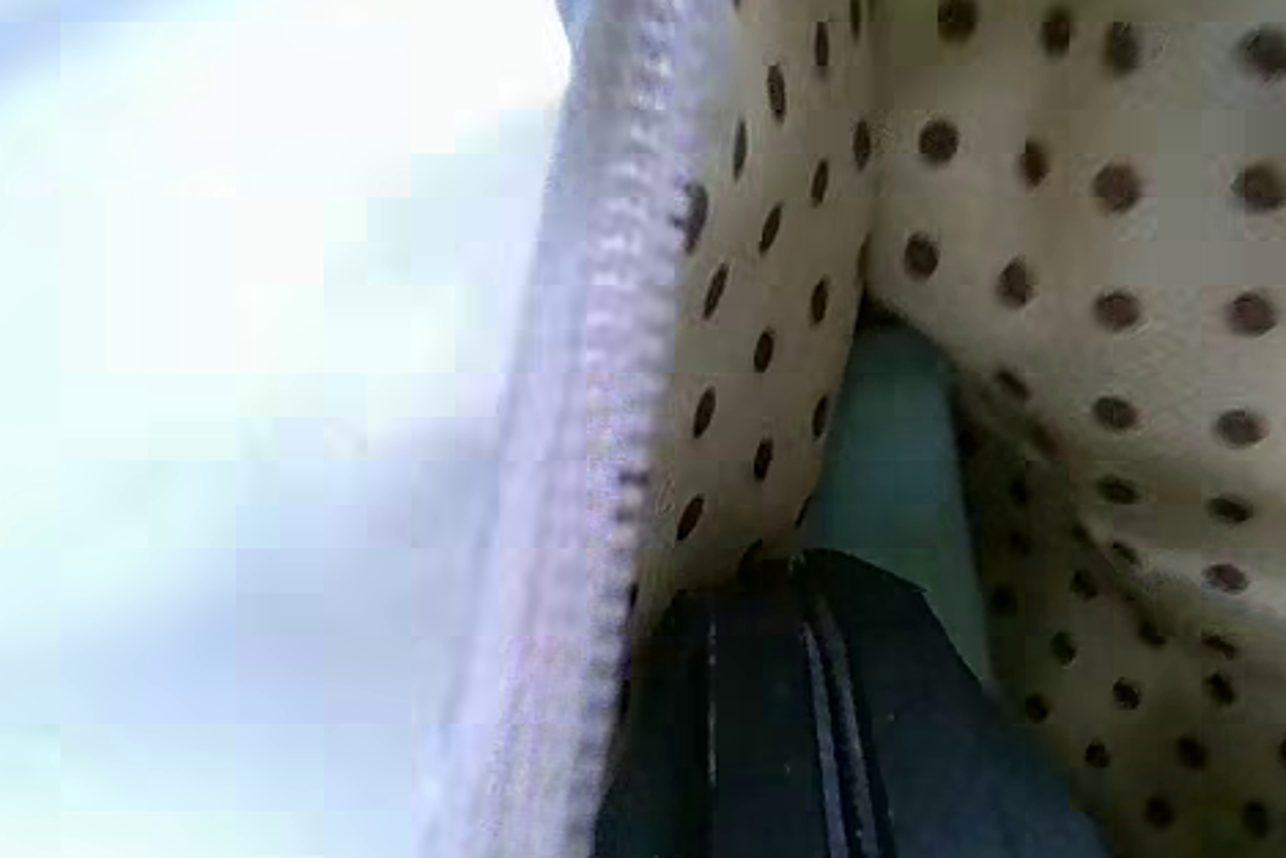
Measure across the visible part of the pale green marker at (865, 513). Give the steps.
True size: about 1.5 cm
Endpoints: (807, 523), (961, 499)
Size in pixels = sqrt((961 - 807)^2 + (523 - 499)^2) = 156 px
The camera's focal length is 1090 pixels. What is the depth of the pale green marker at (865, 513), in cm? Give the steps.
Depth = focal length * true size / size in pixels = 1090 * 1.5 / 156 = 10.5 cm
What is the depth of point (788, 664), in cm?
6.9
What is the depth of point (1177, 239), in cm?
7.3
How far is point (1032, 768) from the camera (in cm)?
6.5
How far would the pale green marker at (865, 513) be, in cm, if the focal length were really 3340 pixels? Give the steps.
Depth = focal length * true size / size in pixels = 3340 * 1.5 / 156 = 32.1 cm
